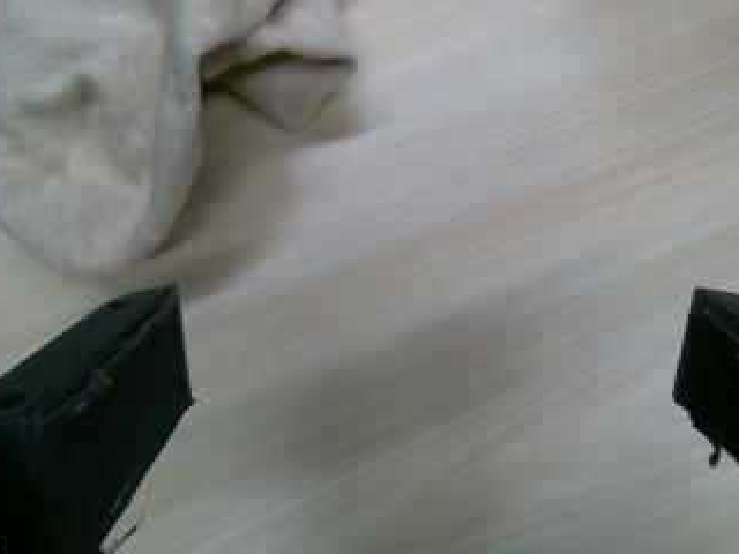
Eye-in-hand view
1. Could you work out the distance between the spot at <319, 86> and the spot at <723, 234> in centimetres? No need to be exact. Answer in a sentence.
The estimated distance from the spot at <723, 234> to the spot at <319, 86> is 12 centimetres.
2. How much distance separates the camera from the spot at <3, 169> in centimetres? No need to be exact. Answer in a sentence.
The spot at <3, 169> sits 14 centimetres from the camera.
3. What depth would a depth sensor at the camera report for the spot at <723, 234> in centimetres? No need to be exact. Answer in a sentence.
The spot at <723, 234> appears at a camera distance of 14 centimetres.
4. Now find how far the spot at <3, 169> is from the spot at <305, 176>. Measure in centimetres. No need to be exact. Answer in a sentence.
distance from the spot at <305, 176> to the spot at <3, 169> is roughly 8 centimetres
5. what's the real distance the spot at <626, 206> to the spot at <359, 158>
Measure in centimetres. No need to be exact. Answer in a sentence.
The distance of the spot at <626, 206> from the spot at <359, 158> is about 8 centimetres.
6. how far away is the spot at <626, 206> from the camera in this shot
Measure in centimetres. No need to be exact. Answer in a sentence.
In camera coordinates, the spot at <626, 206> has a depth of 14 centimetres.
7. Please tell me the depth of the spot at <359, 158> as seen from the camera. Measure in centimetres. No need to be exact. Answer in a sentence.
The spot at <359, 158> sits 14 centimetres from the camera.
